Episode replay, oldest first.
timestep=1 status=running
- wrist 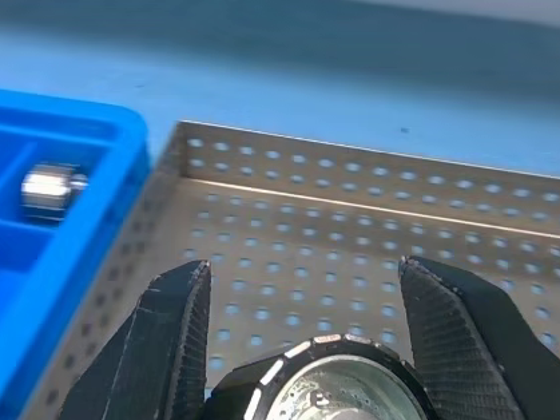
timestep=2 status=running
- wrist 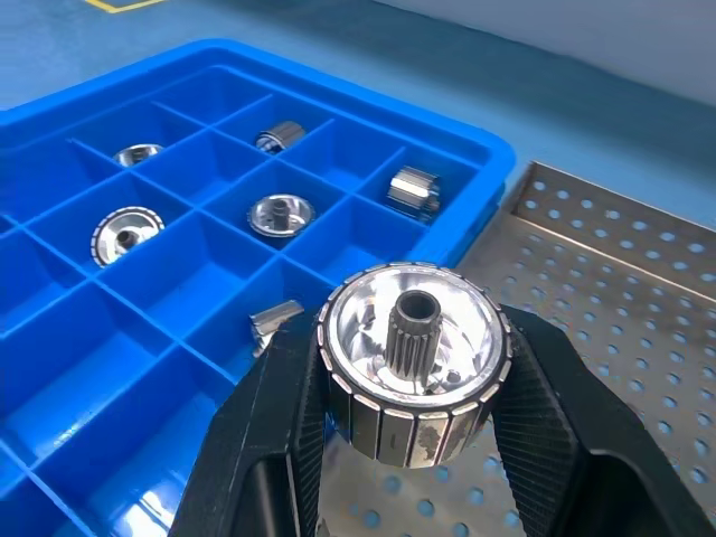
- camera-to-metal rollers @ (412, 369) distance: 7.7cm
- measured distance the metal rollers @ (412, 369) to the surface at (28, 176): 25.4cm
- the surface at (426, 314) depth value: 7.9cm
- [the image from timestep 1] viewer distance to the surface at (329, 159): 29.5cm
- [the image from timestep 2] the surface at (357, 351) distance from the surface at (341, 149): 22.4cm
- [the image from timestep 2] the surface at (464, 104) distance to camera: 39.1cm
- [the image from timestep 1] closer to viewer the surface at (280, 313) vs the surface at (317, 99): The surface at (280, 313)
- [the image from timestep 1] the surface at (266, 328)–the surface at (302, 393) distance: 18.8cm
